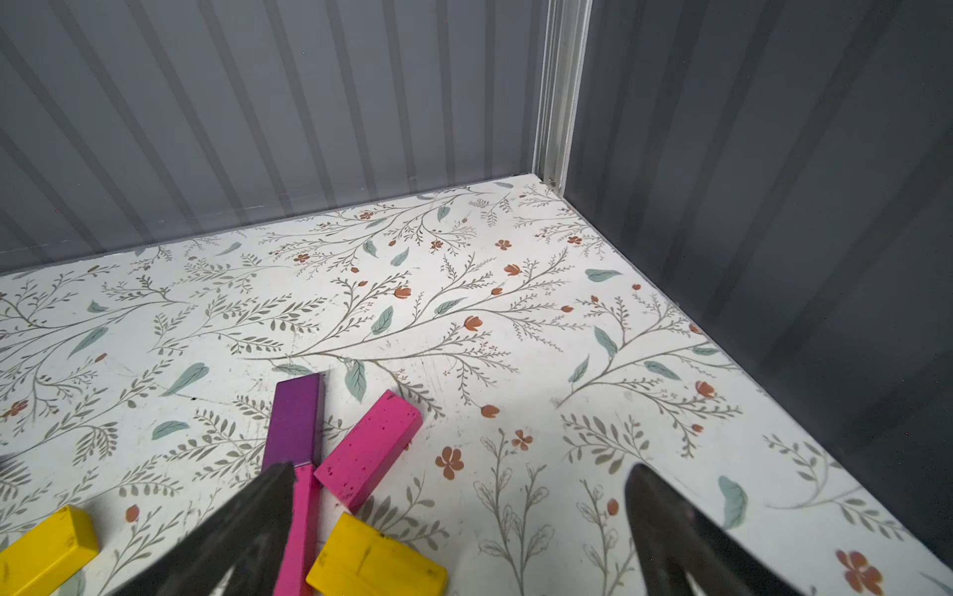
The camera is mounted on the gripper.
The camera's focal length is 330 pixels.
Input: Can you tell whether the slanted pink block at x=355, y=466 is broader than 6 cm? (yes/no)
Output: No.
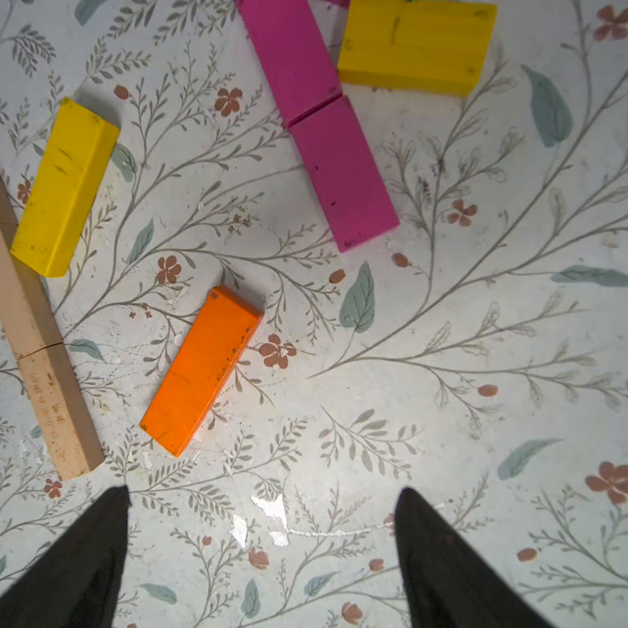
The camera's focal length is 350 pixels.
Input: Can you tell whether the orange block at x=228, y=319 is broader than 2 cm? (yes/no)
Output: Yes.
